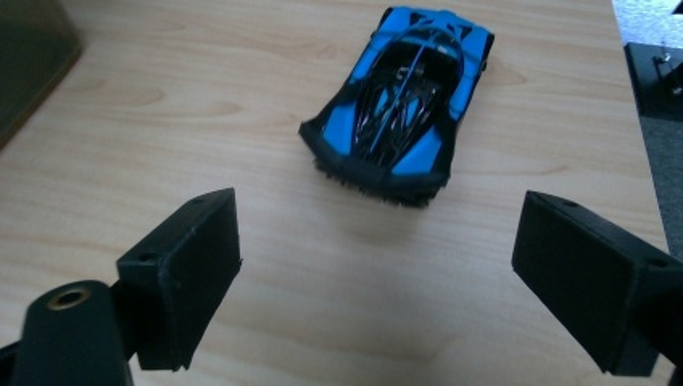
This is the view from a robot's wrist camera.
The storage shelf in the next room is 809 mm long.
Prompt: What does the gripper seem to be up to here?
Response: It seems to be getting ready to pick up the toy car.

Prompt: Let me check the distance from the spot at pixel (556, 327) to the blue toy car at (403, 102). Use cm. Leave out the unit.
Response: 11.8

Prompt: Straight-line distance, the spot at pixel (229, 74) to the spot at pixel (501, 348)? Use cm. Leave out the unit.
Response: 20.7

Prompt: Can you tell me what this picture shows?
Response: A blue and black toy sports car sits on a light wood-grain surface, with the two black jaws of a gripper in the foreground.

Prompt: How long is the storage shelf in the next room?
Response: The storage shelf is 809 mm long.

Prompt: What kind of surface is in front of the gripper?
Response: It is a light tabletop with a wood-grain look.

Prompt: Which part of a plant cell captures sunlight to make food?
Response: The chloroplast

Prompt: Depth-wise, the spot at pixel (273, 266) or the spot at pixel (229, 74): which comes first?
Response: spot at pixel (273, 266)

